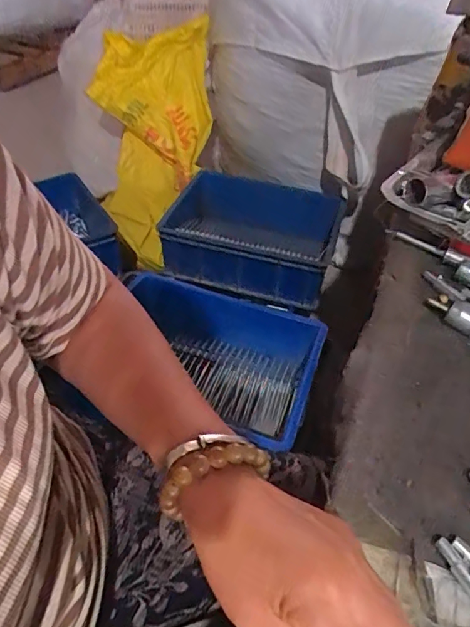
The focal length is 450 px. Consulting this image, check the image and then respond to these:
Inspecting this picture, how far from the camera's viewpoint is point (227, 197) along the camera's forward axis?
1311 millimetres

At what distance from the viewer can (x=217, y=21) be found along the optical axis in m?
1.238

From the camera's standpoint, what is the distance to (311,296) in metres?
1.043

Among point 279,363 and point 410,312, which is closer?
point 410,312

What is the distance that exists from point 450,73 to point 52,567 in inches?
27.07

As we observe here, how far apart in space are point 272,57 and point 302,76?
110mm

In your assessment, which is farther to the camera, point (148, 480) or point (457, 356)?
point (148, 480)

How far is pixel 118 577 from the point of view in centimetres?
42.0

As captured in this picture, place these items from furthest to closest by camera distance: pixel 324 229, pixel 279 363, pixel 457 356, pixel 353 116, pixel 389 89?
pixel 324 229, pixel 353 116, pixel 389 89, pixel 279 363, pixel 457 356

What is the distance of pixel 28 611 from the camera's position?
306 mm

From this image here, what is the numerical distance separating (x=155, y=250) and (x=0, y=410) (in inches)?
44.20

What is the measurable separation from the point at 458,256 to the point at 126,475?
42.5 centimetres

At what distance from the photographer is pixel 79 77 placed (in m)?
1.716

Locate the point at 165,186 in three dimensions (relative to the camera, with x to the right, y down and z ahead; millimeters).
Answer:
(-208, -382, 1360)

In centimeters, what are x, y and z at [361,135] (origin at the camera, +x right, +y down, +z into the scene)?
(29.8, -42.0, 106.7)

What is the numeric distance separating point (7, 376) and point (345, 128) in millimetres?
1031

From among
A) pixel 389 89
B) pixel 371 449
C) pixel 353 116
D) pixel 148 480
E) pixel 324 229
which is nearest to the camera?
pixel 371 449

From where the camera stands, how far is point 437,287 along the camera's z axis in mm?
474

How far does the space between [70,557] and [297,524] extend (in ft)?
0.630

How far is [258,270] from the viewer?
104.2 centimetres

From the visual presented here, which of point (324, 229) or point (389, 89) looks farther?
point (324, 229)

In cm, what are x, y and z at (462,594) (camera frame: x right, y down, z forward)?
(14.2, 17.5, 28.1)

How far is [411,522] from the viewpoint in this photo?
310 millimetres
